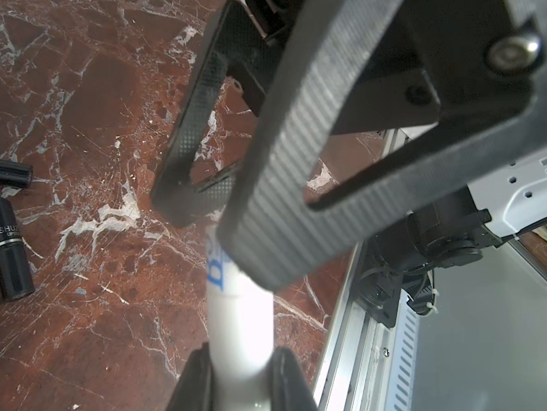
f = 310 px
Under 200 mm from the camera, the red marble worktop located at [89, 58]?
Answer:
No
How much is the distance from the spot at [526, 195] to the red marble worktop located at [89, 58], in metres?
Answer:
0.489
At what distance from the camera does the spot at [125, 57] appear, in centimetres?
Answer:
37.0
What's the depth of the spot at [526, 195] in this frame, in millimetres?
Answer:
330
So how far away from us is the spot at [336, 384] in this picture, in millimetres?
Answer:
352
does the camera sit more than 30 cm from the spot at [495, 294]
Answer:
Yes
